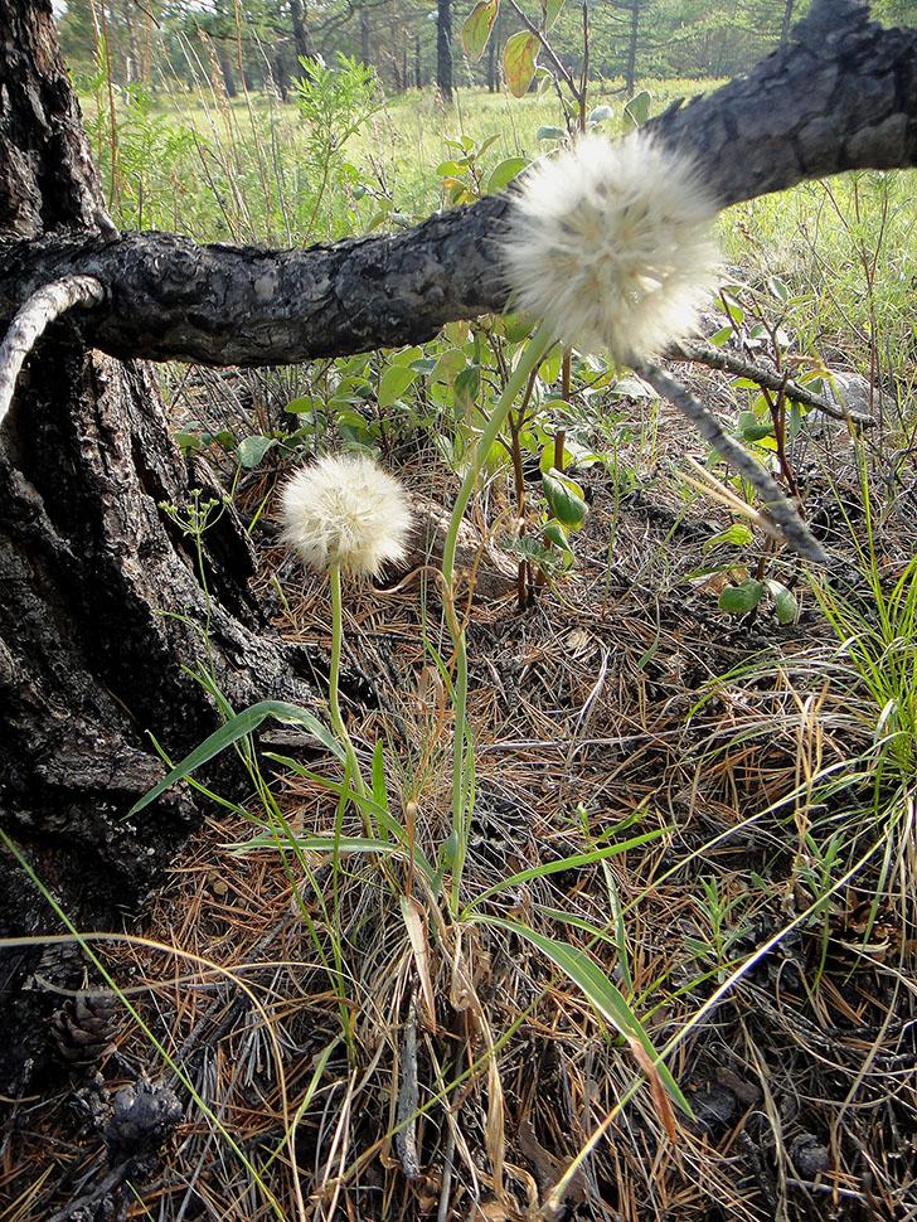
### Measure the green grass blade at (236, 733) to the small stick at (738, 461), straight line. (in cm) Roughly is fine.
20 cm

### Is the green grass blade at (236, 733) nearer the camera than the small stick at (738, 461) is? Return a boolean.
false

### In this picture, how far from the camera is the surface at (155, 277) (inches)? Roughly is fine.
13 in

